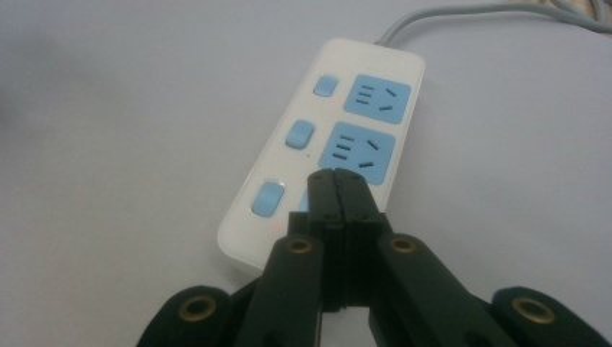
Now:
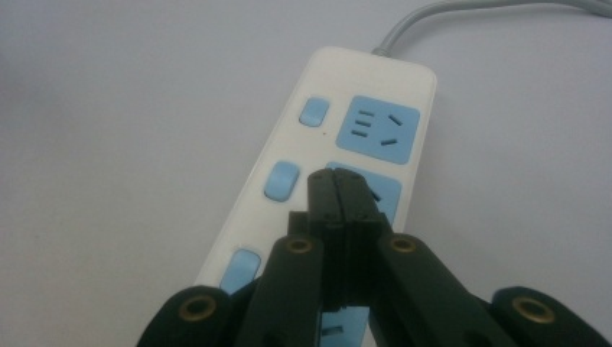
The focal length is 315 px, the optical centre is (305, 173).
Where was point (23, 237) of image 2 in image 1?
[82, 183]
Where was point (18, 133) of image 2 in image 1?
[74, 104]
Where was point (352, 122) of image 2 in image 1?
[357, 93]
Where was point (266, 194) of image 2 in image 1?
[287, 143]
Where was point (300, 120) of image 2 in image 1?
[314, 91]
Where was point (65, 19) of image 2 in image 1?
[110, 15]
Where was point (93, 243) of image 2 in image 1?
[140, 188]
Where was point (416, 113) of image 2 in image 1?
[408, 88]
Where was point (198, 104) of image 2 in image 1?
[226, 84]
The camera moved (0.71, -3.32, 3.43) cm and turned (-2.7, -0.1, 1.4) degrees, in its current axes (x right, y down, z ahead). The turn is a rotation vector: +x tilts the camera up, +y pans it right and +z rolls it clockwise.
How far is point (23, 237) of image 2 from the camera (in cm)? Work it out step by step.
In image 1: (82, 183)
Lens distortion: small
Corrected for the turn = (82, 183) rotated by (2.7, 0.1, -1.4) degrees = (83, 174)
Shift in y = 174 - 237 = -63 px
Pixels from centre = 174 - 173 = 1 px
Depth = (focal length * move down - pixels from centre * move ahead) / shift = (315 * (-3.32) - 1 * 3.43) / (-63) = (-1045.8 - 3.43) / (-63) = -1049.23 / (-63) = 16.7 cm
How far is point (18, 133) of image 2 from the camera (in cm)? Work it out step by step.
In image 1: (74, 104)
Lens distortion: small
Corrected for the turn = (74, 104) rotated by (2.7, 0.1, -1.4) degrees = (70, 94)
Shift in x = 70 - 18 = 52 px
Pixels from centre = 70 - 305 = -235 px
Depth = (focal length * move right - pixels from centre * move ahead) / shift = (315 * 0.71 - (-235) * 3.43) / 52 = (223.65 - (-806.05)) / 52 = 1029.7 / 52 = 19.8 cm
